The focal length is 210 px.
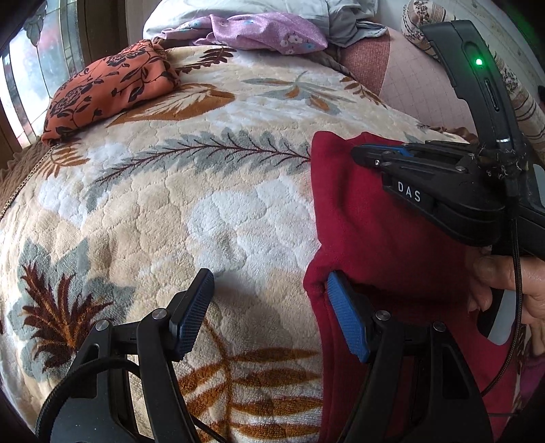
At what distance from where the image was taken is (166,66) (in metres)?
0.227

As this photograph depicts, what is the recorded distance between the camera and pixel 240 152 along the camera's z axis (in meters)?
0.184

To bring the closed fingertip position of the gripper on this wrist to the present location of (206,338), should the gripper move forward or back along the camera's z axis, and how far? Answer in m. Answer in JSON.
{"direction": "back", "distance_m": 0.030}

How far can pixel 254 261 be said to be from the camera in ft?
0.437

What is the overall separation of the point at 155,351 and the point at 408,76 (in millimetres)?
572

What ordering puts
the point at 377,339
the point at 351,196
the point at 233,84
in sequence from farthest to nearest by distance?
the point at 233,84 → the point at 351,196 → the point at 377,339

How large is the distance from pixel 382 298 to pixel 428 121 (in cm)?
49.6

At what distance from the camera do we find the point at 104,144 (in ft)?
0.568

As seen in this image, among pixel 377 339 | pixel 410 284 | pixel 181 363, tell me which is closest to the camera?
pixel 377 339

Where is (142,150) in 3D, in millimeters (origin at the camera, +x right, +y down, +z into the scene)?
(-127, -74, 174)

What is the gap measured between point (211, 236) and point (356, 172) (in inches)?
4.65

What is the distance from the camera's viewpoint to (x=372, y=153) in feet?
0.441

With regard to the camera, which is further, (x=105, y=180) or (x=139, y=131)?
(x=139, y=131)

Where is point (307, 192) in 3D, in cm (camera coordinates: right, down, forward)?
(3.1, -2.5, 16.9)

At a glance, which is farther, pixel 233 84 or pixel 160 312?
pixel 233 84

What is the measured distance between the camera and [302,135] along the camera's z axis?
0.210 metres

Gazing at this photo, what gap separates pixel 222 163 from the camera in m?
0.174

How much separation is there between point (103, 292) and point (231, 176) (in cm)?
13.3

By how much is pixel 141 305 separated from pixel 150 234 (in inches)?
1.98

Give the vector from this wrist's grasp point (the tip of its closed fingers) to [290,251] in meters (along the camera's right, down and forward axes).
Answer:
(0.014, -0.016, 0.010)

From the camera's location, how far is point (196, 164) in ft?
0.553

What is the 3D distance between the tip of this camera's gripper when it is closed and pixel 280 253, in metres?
0.019

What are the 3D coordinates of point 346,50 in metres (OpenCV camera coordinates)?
(0.176, -0.394, 0.332)

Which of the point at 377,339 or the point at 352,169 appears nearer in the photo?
the point at 377,339

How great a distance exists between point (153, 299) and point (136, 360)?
0.043 meters

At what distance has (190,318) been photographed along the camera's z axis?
78 mm

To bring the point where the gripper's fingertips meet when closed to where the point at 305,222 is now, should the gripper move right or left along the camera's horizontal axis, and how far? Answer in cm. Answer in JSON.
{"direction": "right", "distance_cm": 2.6}
